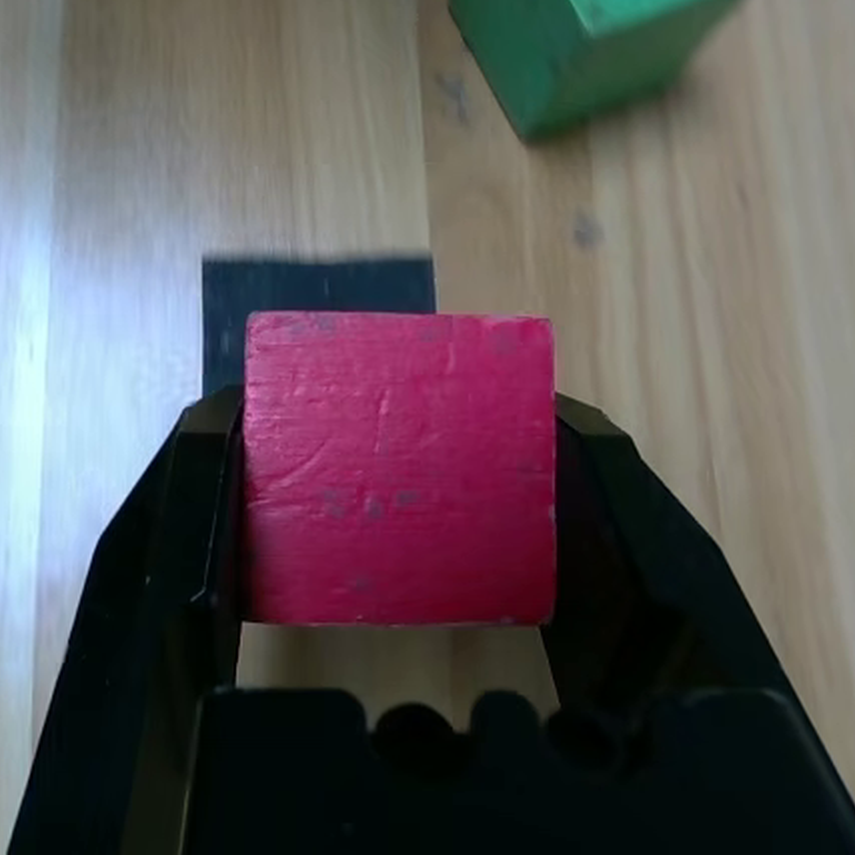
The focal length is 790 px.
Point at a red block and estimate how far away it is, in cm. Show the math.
Pixel: (401, 429)
Endpoints: (399, 315), (399, 623)
Size in pixels = 623 − 315 = 308 px
Physical size ≈ 4.1 cm
Distance = focal length × physical size ÷ size in pixels = 790 × 4.1 ÷ 308 = 10.5 cm
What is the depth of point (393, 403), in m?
0.106
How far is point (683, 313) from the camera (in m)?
0.176
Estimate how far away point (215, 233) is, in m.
0.172
